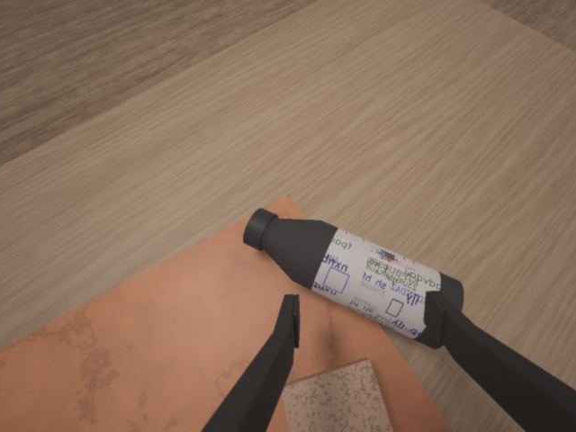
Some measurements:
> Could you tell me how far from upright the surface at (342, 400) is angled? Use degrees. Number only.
90
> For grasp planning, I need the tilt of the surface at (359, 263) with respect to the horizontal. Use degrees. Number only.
1
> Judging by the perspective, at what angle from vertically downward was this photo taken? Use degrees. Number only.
25
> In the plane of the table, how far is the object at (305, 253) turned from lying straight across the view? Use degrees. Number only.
27
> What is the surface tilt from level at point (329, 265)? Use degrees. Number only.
22
